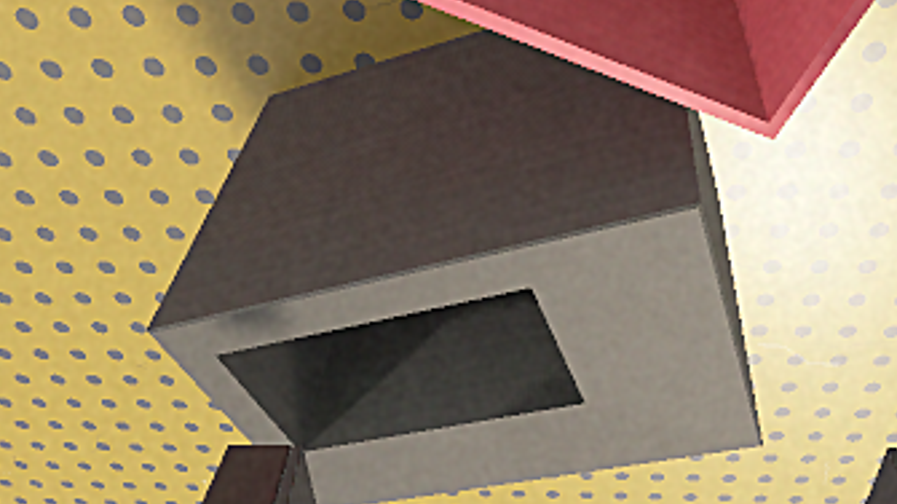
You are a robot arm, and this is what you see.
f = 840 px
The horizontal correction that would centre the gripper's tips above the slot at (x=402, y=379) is 32 millimeters.
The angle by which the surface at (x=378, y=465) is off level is 0°.
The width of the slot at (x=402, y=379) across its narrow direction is 28 millimeters.
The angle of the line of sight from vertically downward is 42°.
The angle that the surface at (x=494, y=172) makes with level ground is 90°.
